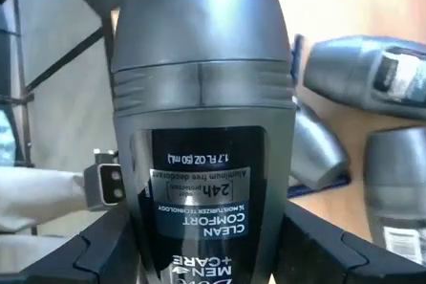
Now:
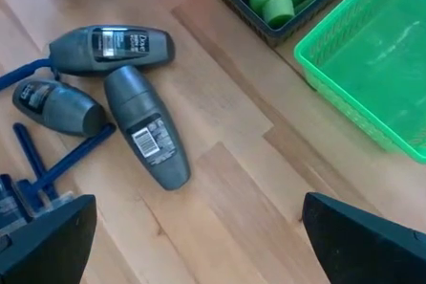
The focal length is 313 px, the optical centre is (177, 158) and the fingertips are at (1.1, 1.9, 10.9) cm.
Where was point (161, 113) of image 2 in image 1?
out of view
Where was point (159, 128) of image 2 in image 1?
out of view
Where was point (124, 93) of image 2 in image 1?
[402, 175]
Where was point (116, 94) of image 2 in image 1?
[386, 164]
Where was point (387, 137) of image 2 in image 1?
out of view
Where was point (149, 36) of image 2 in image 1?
out of view
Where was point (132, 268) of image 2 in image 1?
out of view
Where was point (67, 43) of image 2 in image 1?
[340, 58]
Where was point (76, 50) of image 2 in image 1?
[348, 71]
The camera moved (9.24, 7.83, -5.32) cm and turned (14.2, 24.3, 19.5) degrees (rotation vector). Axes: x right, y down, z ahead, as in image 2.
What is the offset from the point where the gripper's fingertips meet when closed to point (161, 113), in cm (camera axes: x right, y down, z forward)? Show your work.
Match in image 1: out of view, so can't triangulate
Depth by eye ~ 26.1 cm
Right of the camera = (x - centre x) * depth / focal length = (161 - 177) * 26.1 / 313 = -1.3 cm
Down from the camera = (y - centre y) * depth / focal length = (113 - 158) * 26.1 / 313 = -3.8 cm
Offset = (right, down, depth) - fingertips = (-1.3, -3.8, 26.1) - (1.1, 1.9, 10.9) = (-2.4, -5.7, 15.2) cm
Is that point where the fingertips would close? no
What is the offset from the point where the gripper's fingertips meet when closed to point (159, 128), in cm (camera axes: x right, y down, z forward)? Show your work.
Match in image 1: out of view, so can't triangulate
Depth by eye ~ 25.8 cm
Right of the camera = (x - centre x) * depth / focal length = (159 - 177) * 25.8 / 313 = -1.5 cm
Down from the camera = (y - centre y) * depth / focal length = (128 - 158) * 25.8 / 313 = -2.5 cm
Offset = (right, down, depth) - fingertips = (-1.5, -2.5, 25.8) - (1.1, 1.9, 10.9) = (-2.6, -4.4, 14.9) cm
Is that point where the fingertips would close? no
